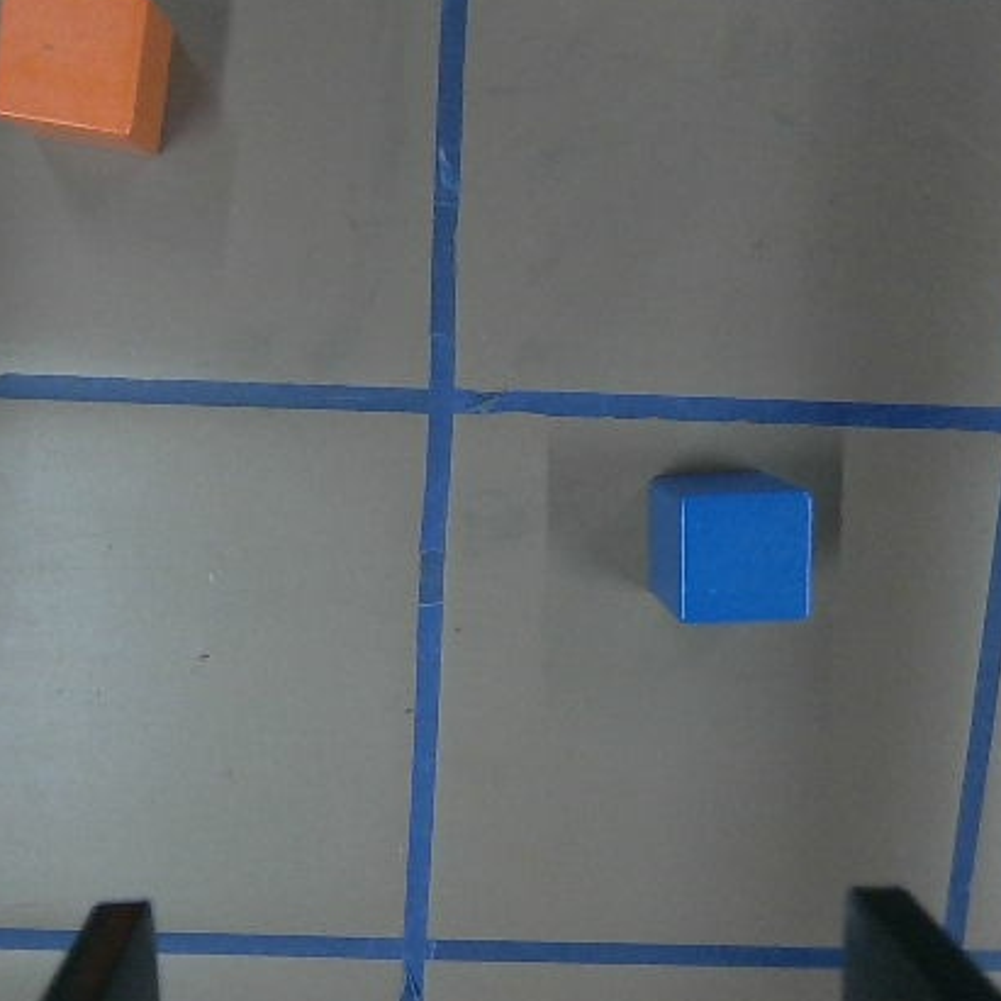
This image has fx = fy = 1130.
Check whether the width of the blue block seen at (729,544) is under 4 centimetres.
nope
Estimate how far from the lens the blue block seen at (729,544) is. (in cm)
Estimated at 41.3 centimetres.
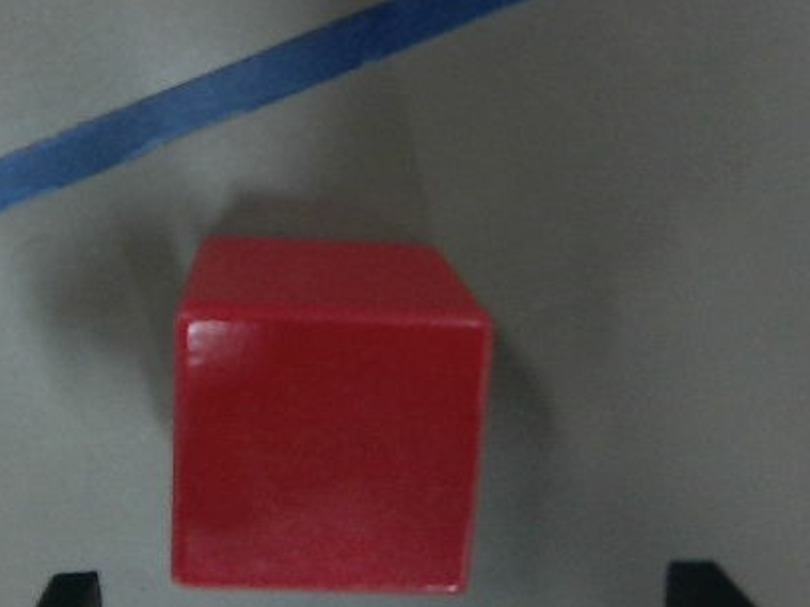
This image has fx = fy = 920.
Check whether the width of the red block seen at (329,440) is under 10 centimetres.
yep
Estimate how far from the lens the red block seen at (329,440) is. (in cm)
Estimated at 14.5 centimetres.
